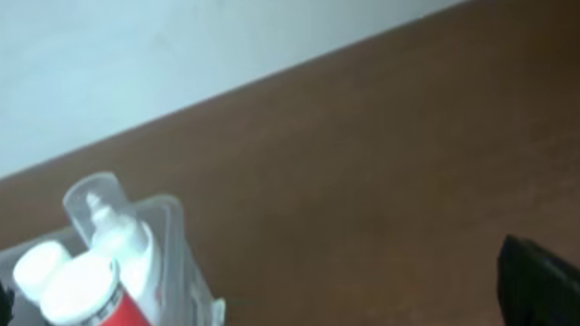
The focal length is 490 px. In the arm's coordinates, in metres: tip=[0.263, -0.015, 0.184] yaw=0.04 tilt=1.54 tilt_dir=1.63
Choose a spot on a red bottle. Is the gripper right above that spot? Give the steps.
Red bottle: at (96, 313)
Where the gripper would land: below the picture
Error right in the picture ≈ -0.084 m
Error up in the picture ≈ 0.063 m
Picture right, in the arm's axes = (cos(yaw), sin(yaw)) = (cos(0.04), sin(0.04)) = (0.999, 0.040)
Picture up, in the arm's axes = (-sin(yaw), cos(yaw)) = (-0.040, 0.999)
Move = error right × picture right + error up × picture up = -0.084 × (0.999, 0.040) + 0.063 × (-0.040, 0.999) = (-0.086, 0.060) m
Target = tip + move = (0.263, -0.015) + (-0.086, 0.060) = (0.177, 0.045) m
Distance to move = √((-0.086)² + 0.060²) = 0.105 m
Lined up (within 0.02 m)? 0.105 ≥ 0.02, so no
